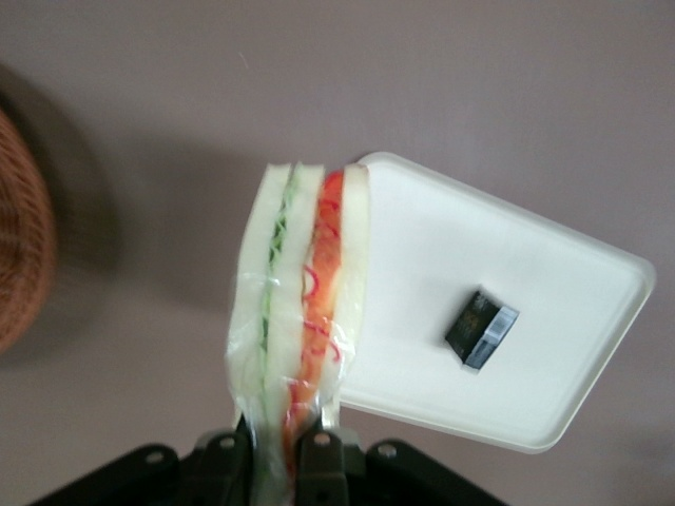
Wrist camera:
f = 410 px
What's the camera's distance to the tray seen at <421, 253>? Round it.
around 0.43 m
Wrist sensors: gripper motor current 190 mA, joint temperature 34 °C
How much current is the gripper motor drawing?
190 mA
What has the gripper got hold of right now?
It is holding a sandwich in clear plastic wrapping.
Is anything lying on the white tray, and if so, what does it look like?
Yes, a small dark box-like item with a pale label is lying on the tray.
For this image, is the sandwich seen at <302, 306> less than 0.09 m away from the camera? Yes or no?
no
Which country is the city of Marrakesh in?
Morocco
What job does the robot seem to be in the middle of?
It seems to be moving a wrapped sandwich, perhaps to or from the tray.
